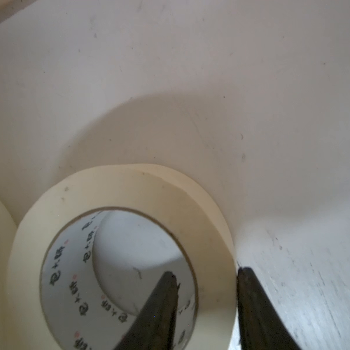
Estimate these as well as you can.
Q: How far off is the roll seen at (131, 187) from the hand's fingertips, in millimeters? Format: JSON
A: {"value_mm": 55}
